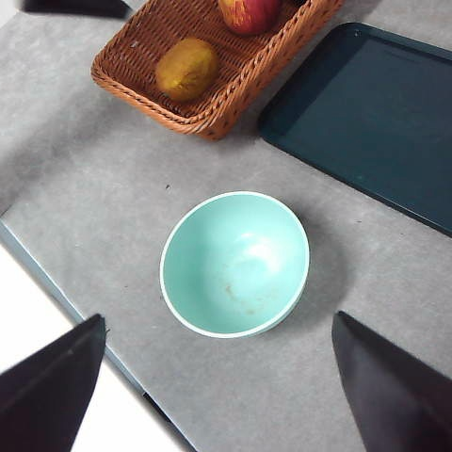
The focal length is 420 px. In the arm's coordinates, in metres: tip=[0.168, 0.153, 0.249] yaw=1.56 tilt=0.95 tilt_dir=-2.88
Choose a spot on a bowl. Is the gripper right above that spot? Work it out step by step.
Bowl: at (234, 265)
Going straight down, the gripper lands at: (328, 416)
Offset right in the image ≈ -0.066 m
Offset up in the image ≈ 0.126 m
Image right, in the arm's axes = (cos(yaw), sin(yaw)) = (cos(1.56), sin(1.56)) = (0.011, 1.000)
Image up, in the arm's axes = (-sin(yaw), cos(yaw)) = (-1.000, 0.011)
Move = offset right × image right + offset up × image up = -0.066 × (0.011, 1.000) + 0.126 × (-1.000, 0.011) = (-0.127, -0.065) m
Target = tip + move = (0.168, 0.153) + (-0.127, -0.065) = (0.041, 0.088) m
Distance to move = √((-0.127)² + (-0.065)²) = 0.143 m
Lined up (within 0.02 m)? 0.143 ≥ 0.02, so no
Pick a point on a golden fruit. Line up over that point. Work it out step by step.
Golden fruit: at (187, 69)
Going straight down, the gripper lands at: (328, 416)
Offset right in the image ≈ -0.095 m
Offset up in the image ≈ 0.328 m
Image right, in the arm's axes = (cos(yaw), sin(yaw)) = (cos(1.56), sin(1.56)) = (0.011, 1.000)
Image up, in the arm's axes = (-sin(yaw), cos(yaw)) = (-1.000, 0.011)
Move = offset right × image right + offset up × image up = -0.095 × (0.011, 1.000) + 0.328 × (-1.000, 0.011) = (-0.329, -0.091) m
Target = tip + move = (0.168, 0.153) + (-0.329, -0.091) = (-0.161, 0.062) m
Distance to move = √((-0.329)² + (-0.091)²) = 0.341 m
Lined up before moving (within 0.02 m)? 0.341 ≥ 0.02, so no
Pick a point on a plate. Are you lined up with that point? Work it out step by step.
Plate: at (399, 123)
Going straight down, the gripper lands at: (328, 416)
Offset right in the image ≈ 0.095 m
Offset up in the image ≈ 0.239 m
Image right, in the arm's axes = (cos(yaw), sin(yaw)) = (cos(1.56), sin(1.56)) = (0.011, 1.000)
Image up, in the arm's axes = (-sin(yaw), cos(yaw)) = (-1.000, 0.011)
Move = offset right × image right + offset up × image up = 0.095 × (0.011, 1.000) + 0.239 × (-1.000, 0.011) = (-0.238, 0.098) m
Target = tip + move = (0.168, 0.153) + (-0.238, 0.098) = (-0.070, 0.251) m
Distance to move = √((-0.238)² + 0.098²) = 0.257 m
Lined up (within 0.02 m)? 0.257 ≥ 0.02, so no
